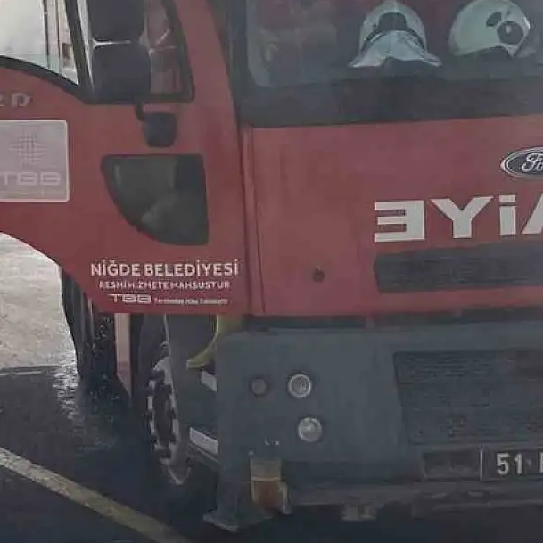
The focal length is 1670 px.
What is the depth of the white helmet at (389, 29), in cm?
559.4
